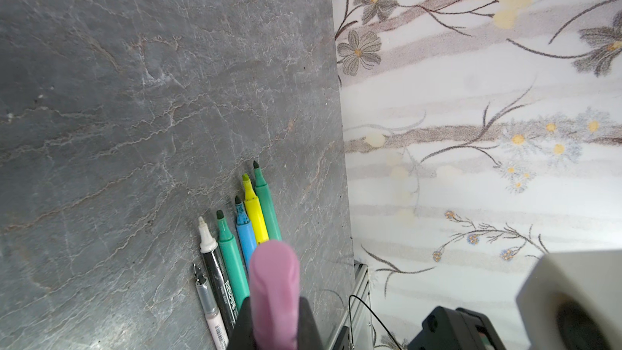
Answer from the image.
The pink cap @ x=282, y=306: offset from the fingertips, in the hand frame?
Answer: Right: 0.1 inches; up: 0.8 inches; back: 0.5 inches
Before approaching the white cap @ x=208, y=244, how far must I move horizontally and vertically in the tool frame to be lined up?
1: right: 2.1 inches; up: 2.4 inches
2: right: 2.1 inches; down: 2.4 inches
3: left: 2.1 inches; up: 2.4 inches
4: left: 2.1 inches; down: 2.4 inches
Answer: 4
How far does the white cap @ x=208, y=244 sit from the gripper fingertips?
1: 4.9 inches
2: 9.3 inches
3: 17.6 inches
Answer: 1
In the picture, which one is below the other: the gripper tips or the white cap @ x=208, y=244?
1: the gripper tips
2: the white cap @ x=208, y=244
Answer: 1
